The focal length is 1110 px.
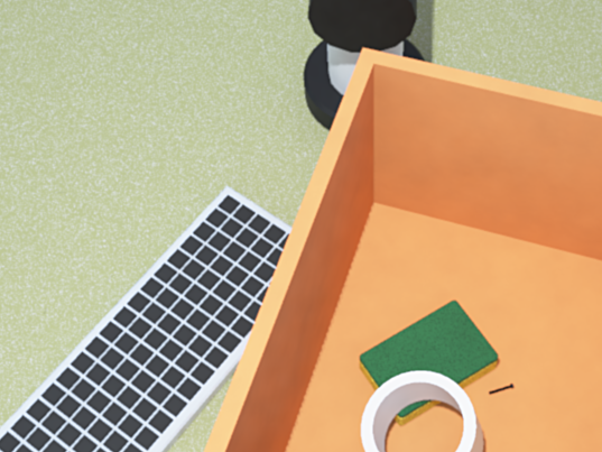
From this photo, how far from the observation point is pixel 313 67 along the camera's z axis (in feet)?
3.797

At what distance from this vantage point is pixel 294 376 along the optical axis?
932 mm

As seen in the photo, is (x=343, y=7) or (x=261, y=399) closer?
(x=261, y=399)

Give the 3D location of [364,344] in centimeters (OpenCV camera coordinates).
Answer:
(5.9, 11.0, 102.8)

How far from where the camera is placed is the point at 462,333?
1000mm

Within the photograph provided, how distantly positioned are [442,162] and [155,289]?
294 millimetres

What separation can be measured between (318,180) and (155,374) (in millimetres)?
266

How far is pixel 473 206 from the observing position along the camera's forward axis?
105.4 cm

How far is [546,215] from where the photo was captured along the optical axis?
102.6cm

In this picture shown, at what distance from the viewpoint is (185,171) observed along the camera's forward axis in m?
1.142

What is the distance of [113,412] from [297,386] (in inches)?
6.63

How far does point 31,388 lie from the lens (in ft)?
3.370

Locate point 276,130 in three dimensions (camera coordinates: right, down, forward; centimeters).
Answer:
(-2.6, -9.9, 116.2)

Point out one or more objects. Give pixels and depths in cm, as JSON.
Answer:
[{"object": "sponge", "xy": [432, 350], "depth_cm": 99.3}, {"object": "keyboard", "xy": [139, 366], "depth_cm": 101.7}]

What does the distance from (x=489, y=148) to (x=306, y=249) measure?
217 millimetres

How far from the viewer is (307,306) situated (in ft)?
2.989
